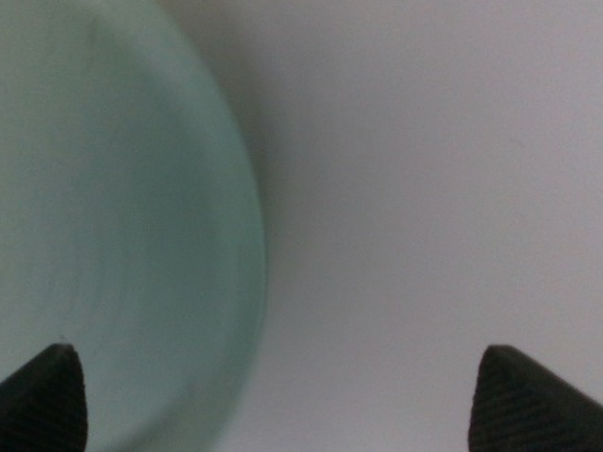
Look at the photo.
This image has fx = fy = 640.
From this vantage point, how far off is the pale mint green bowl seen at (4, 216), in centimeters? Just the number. 18.1
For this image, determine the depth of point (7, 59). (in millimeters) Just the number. 176
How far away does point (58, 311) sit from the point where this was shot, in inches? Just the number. 7.4
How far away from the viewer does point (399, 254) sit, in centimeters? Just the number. 19.6
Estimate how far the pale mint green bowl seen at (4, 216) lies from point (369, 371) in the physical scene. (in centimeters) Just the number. 12.0
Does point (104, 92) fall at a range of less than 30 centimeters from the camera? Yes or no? Yes
